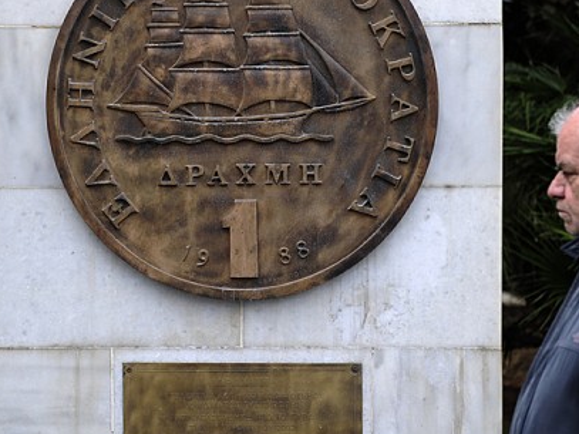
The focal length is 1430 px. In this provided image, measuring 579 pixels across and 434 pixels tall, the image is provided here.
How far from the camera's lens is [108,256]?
5.54 metres

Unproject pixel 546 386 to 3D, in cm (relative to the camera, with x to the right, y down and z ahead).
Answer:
(67, 44, 373)

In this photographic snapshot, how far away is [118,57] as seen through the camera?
216 inches

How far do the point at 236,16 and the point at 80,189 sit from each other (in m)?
0.90

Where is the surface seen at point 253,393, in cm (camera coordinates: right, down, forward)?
(-14, 68, 552)

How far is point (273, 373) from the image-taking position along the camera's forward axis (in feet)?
18.2

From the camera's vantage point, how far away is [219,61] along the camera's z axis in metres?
5.48

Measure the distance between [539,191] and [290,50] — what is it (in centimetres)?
344

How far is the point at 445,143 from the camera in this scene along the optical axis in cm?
561

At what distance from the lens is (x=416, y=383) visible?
5.59 m

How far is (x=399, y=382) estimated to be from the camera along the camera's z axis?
220 inches

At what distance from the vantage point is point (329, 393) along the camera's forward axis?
554cm

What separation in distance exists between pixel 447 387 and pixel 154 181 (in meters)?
1.39

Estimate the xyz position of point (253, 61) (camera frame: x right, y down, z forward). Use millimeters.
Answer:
(-137, -597, 5493)

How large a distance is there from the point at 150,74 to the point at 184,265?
2.44 ft

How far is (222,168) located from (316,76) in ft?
1.67

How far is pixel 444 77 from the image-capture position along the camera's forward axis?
5.60 metres

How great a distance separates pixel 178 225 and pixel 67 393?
0.79m
